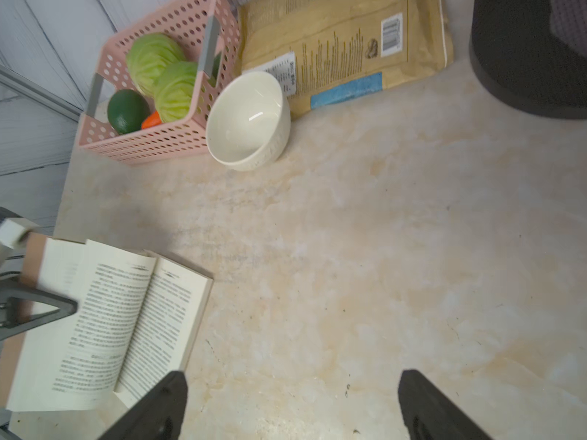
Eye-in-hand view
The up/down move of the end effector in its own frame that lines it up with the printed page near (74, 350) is 0.188 metres down.
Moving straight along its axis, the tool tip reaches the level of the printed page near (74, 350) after 0.155 metres.
